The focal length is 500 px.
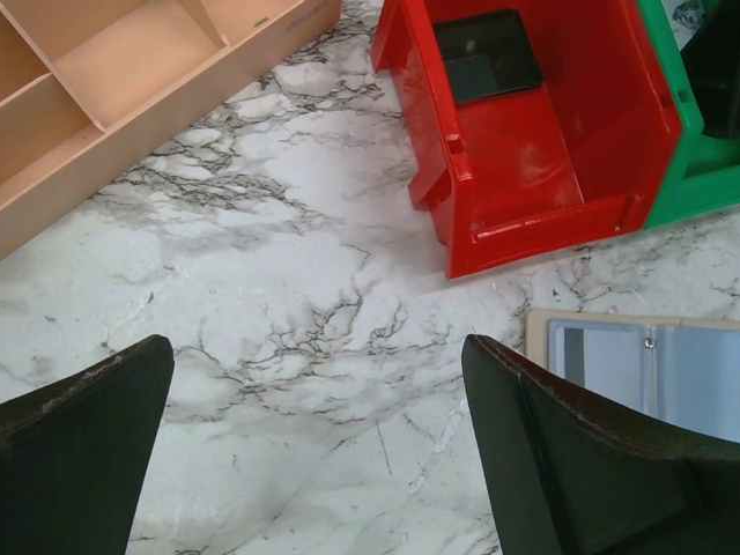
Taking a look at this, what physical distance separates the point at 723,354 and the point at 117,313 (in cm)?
36.6

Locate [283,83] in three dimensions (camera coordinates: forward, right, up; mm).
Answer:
(309, -54, 120)

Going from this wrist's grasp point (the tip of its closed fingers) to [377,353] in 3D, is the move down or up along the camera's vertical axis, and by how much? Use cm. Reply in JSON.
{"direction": "down", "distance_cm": 2.4}

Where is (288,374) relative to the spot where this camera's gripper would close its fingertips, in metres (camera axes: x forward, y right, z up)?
(0.134, -0.031, -0.034)

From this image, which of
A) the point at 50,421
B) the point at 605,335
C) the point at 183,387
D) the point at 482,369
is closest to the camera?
the point at 50,421

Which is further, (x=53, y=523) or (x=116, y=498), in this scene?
(x=116, y=498)

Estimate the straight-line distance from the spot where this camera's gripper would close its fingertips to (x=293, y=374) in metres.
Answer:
0.142

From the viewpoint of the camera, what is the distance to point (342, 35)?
1.049 ft

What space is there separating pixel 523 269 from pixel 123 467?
25.7cm

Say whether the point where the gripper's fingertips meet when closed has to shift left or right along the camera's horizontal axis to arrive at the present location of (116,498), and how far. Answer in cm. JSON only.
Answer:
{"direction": "left", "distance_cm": 4.1}

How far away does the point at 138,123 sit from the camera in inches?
10.04

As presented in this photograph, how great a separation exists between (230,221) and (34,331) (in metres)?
0.124

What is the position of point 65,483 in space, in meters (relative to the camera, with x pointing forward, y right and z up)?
(0.086, -0.055, -0.037)

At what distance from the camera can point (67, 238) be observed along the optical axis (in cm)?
27.5

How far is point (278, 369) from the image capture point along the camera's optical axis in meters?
0.282

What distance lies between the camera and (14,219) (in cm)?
24.6

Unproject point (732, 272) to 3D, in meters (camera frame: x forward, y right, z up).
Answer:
(0.335, 0.235, 0.003)

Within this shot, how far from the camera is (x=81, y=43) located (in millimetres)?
264

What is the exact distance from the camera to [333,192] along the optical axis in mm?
303

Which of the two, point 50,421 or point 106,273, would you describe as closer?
point 50,421

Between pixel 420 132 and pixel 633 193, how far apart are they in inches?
4.76

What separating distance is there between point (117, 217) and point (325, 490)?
19.5 centimetres

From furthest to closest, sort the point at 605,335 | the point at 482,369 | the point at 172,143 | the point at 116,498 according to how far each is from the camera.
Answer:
the point at 605,335 > the point at 172,143 > the point at 482,369 > the point at 116,498

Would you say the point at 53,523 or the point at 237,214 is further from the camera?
the point at 237,214

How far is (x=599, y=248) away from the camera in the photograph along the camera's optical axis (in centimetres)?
32.3

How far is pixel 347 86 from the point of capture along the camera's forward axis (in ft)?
1.033

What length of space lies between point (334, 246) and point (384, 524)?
0.525 ft
